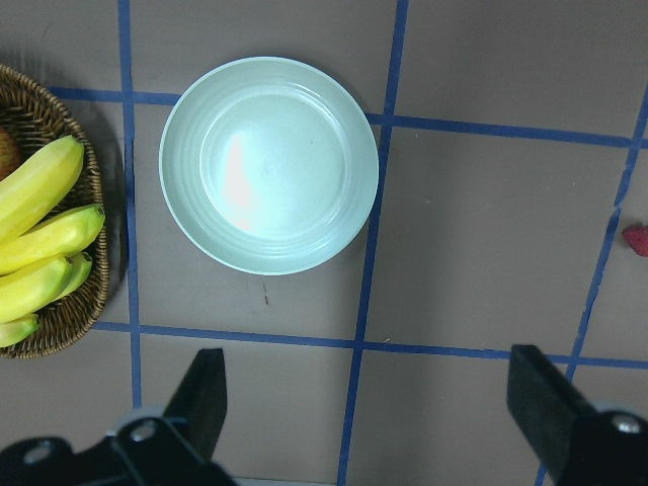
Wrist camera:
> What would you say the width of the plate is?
Approximately 19.6 centimetres
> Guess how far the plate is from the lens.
Approximately 44.4 centimetres
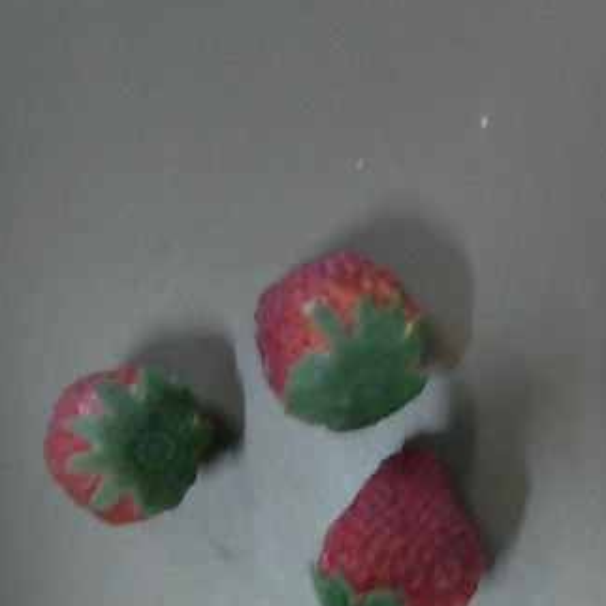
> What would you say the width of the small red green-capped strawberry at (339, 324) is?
Approximately 3.1 centimetres
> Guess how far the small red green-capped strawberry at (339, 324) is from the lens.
Approximately 15.4 centimetres
